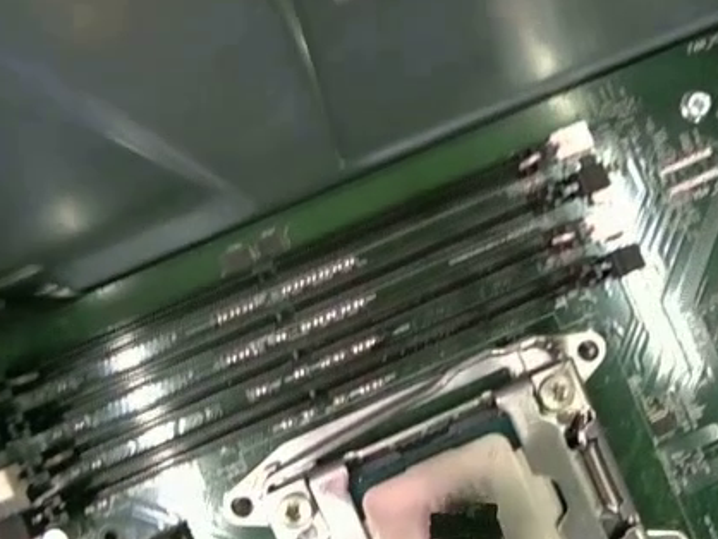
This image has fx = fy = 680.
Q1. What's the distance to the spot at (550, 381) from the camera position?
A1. 16.4 cm

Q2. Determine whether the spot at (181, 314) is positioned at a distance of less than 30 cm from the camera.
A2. yes

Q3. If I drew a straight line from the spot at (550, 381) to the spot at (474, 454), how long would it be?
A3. 2.5 cm

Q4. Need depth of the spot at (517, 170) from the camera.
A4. 16.6 cm

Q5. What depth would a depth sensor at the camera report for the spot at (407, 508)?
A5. 16.2 cm

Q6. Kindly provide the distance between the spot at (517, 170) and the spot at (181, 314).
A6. 8.9 cm

